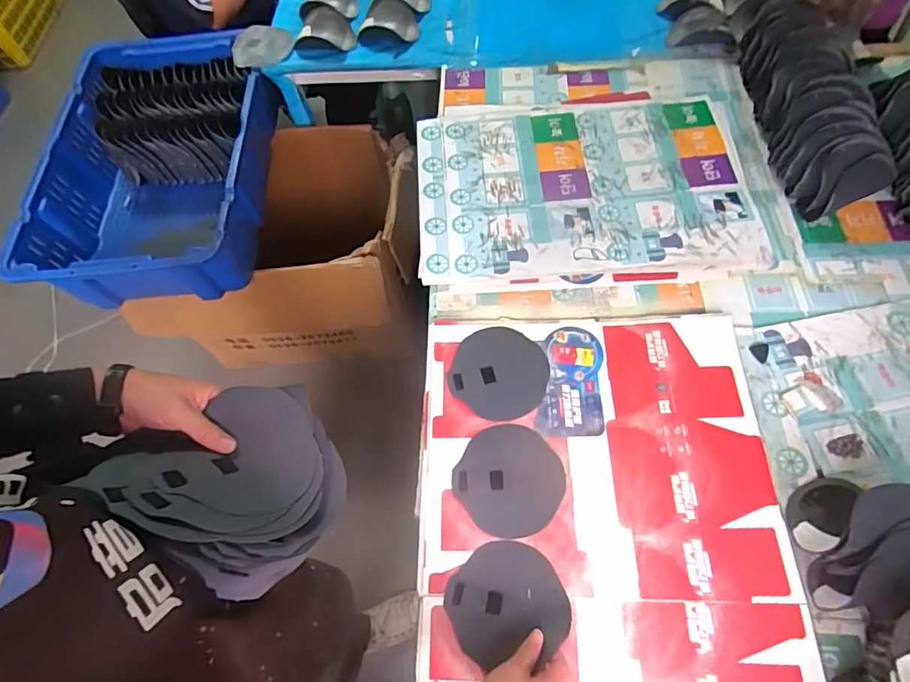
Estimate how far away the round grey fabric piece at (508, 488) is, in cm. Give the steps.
Opposite edges: (508, 423), (508, 539)
True size ~ 15.9 cm
Size in the image = 539 - 423 = 116 px
Focal length ~ 500 px
Depth = focal length * true size / size in the image = 500 * 15.9 / 116 = 68.5 cm
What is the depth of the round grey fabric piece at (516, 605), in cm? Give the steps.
Opposite edges: (489, 541), (489, 671)
True size ~ 16.0 cm
Size in the image = 671 - 541 = 130 px
Depth = focal length * true size / size in the image = 500 * 16.0 / 130 = 61.5 cm
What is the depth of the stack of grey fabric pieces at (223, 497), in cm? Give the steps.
Opposite edges: (124, 436), (299, 566)
True size ~ 20.2 cm
Size in the image = sqrt((299 - 124)**2 + (566 - 436)**2) = 218 px
Depth = focal length * true size / size in the image = 500 * 20.2 / 218 = 46.3 cm
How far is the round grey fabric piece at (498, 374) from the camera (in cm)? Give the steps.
Opposite edges: (446, 374), (549, 374)
True size ~ 15.6 cm
Size in the image = 549 - 446 = 103 px
Depth = focal length * true size / size in the image = 500 * 15.6 / 103 = 75.7 cm
